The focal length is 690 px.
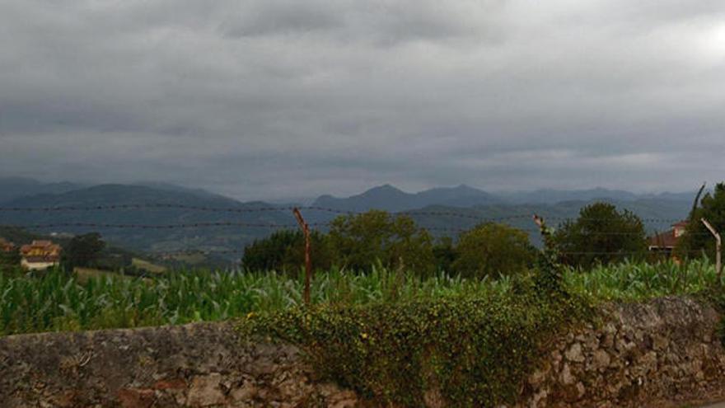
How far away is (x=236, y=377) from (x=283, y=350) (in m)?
0.50

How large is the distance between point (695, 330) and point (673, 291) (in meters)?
0.85

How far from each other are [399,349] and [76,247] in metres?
3.68

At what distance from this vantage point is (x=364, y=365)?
656 centimetres

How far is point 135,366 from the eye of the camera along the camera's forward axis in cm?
551

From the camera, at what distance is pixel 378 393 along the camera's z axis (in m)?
6.65

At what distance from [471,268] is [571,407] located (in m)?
46.2

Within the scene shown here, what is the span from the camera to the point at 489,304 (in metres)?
7.73

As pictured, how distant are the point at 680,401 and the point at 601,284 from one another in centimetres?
194

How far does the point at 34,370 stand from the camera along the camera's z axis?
5.14 metres

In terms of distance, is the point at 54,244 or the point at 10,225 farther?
the point at 54,244

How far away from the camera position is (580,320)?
333 inches

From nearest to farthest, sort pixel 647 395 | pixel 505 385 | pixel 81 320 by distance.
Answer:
1. pixel 81 320
2. pixel 505 385
3. pixel 647 395

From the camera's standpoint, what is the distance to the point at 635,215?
144 ft

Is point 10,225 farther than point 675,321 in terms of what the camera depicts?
No

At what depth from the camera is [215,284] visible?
754 centimetres

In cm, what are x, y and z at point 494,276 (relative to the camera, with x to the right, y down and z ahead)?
(247, 136, 1295)

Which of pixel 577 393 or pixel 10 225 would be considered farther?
pixel 577 393

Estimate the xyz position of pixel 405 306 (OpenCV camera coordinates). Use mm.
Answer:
(445, 1050, 7121)

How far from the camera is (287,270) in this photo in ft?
32.1

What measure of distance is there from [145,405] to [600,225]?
44803 mm

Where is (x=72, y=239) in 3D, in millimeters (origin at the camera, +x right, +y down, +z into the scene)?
(-3807, 464, 9078)

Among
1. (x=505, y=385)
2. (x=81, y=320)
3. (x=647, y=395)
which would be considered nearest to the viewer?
(x=81, y=320)
